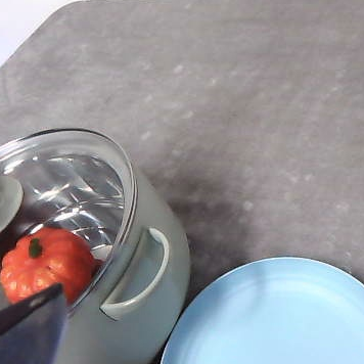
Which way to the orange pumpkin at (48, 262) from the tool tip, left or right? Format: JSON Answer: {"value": "left"}
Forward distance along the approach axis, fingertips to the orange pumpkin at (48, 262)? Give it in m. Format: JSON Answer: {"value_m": 0.244}
